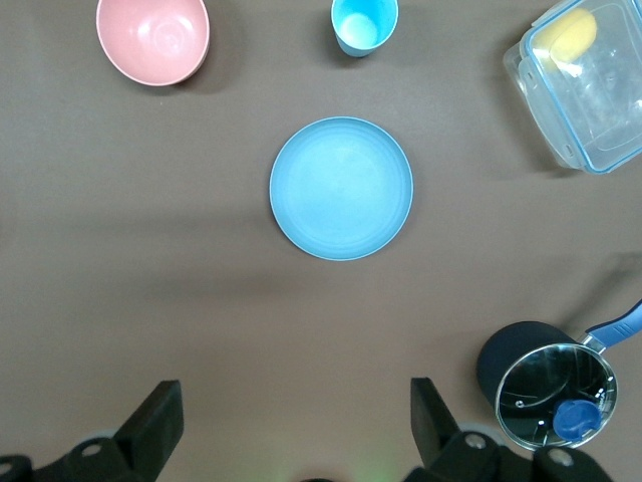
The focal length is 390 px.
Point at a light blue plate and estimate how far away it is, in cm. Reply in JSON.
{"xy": [342, 188], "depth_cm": 55.6}
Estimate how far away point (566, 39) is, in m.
0.470
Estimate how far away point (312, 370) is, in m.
0.616
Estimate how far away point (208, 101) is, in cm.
53.5
